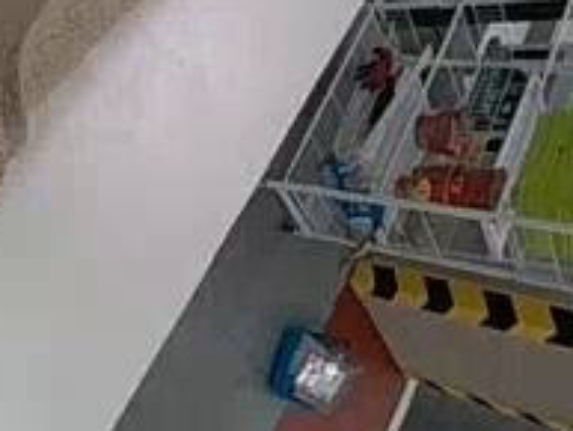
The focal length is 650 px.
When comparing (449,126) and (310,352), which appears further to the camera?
(310,352)

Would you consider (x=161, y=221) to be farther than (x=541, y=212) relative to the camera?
No

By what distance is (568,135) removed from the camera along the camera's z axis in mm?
1588

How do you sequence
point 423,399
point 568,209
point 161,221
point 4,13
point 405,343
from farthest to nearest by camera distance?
point 423,399, point 405,343, point 568,209, point 161,221, point 4,13

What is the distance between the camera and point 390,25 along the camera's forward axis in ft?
6.879

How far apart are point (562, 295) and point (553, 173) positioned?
635 mm

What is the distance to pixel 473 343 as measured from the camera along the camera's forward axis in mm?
2359

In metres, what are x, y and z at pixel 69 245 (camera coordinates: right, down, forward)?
(-0.126, 0.018, 0.360)

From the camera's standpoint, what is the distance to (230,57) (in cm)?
45.2

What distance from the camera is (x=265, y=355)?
6.723 feet

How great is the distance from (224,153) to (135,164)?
83mm

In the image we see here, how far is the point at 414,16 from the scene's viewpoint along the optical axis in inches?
91.65

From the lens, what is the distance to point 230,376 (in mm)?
1907

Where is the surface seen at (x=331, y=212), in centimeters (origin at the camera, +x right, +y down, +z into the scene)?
(11.3, -1.0, 183.9)

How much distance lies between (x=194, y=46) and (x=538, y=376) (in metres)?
2.210

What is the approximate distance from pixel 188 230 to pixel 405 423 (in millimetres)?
2845

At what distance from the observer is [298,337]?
2.069 meters

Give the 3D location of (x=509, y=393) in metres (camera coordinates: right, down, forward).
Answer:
(0.787, 0.645, 2.559)

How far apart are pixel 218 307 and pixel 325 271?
0.549 m

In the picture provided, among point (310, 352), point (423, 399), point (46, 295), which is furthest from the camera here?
point (423, 399)

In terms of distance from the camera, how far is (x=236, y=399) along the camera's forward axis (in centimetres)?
195.5

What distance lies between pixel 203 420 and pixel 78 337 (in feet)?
5.073

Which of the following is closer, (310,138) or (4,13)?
(4,13)
